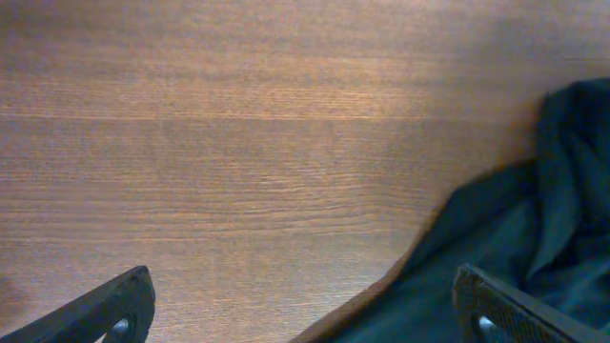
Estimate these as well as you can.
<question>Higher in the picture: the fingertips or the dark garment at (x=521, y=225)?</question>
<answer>the dark garment at (x=521, y=225)</answer>
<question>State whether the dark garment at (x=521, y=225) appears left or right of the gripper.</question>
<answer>right</answer>
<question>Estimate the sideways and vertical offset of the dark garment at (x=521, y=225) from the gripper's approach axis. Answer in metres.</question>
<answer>0.219 right, then 0.113 down</answer>
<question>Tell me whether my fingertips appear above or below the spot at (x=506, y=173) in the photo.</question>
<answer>below</answer>
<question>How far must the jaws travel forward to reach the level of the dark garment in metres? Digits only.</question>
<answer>0.185</answer>
